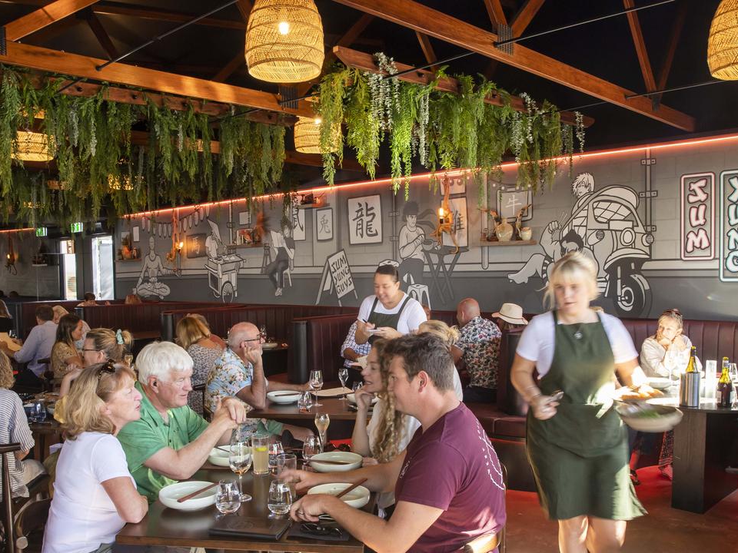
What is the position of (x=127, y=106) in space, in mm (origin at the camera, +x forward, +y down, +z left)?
(6136, -1600, 2265)

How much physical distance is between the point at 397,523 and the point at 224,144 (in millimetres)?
5680

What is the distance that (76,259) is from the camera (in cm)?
1623

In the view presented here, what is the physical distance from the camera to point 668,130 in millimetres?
7327

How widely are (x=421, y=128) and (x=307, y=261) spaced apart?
5.41 metres

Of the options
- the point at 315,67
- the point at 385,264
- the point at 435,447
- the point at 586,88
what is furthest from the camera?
the point at 586,88

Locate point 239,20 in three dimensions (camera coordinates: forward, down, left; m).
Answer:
(8.08, -3.14, 1.59)

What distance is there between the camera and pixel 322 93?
17.7 ft

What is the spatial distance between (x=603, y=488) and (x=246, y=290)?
377 inches

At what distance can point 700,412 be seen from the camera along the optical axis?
179 inches

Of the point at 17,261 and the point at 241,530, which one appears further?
the point at 17,261

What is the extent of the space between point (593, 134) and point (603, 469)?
222 inches

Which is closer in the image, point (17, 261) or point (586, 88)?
point (586, 88)

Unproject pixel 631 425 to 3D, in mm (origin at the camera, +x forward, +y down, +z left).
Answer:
(2938, 644, -1127)

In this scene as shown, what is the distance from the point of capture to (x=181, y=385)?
277 cm

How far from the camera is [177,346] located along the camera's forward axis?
9.48 feet

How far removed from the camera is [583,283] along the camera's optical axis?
9.94ft

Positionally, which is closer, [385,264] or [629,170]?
[385,264]

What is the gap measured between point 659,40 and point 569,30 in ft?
3.35

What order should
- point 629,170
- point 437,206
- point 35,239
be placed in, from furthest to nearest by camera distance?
1. point 35,239
2. point 437,206
3. point 629,170

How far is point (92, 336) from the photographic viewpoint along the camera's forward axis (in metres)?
4.61

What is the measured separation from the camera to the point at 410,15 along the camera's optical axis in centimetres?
437

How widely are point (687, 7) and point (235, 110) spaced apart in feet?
15.7
